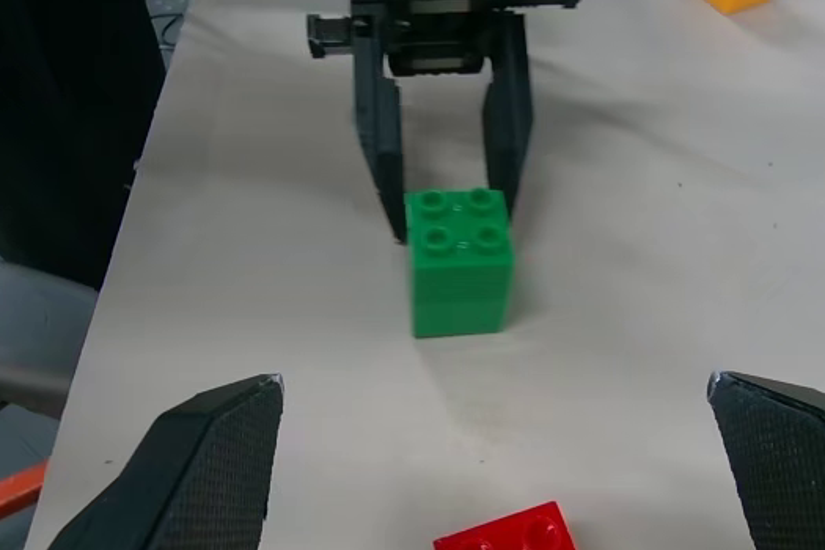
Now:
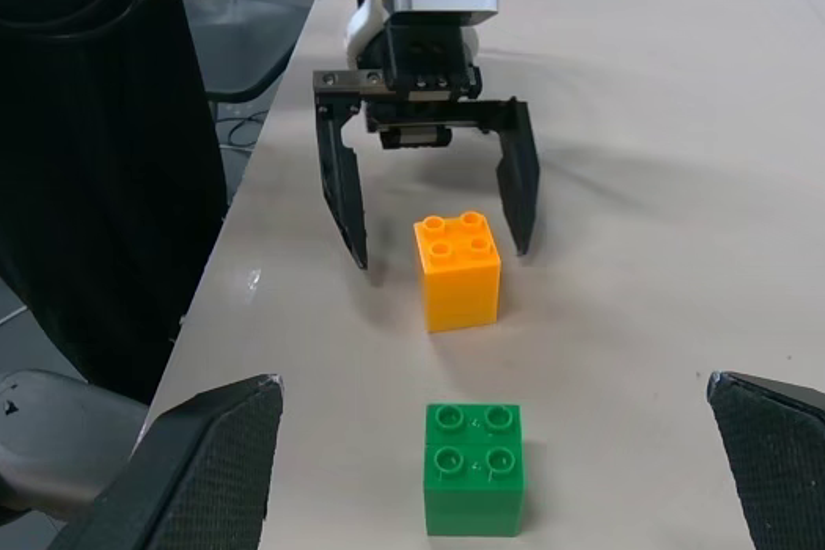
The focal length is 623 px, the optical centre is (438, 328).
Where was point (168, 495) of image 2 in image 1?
on the gripper
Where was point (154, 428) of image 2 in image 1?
on the gripper
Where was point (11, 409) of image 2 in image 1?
out of view
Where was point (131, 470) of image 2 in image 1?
on the gripper
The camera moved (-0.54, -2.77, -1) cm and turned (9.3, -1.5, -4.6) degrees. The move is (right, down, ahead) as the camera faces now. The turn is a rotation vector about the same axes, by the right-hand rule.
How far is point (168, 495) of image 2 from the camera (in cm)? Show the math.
Match in image 1: it moves with the camera, so can't triangulate
Depth by eye ≈ 6.3 cm
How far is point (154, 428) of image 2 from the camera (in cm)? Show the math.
Match in image 1: it moves with the camera, so can't triangulate
Depth by eye ≈ 7.5 cm
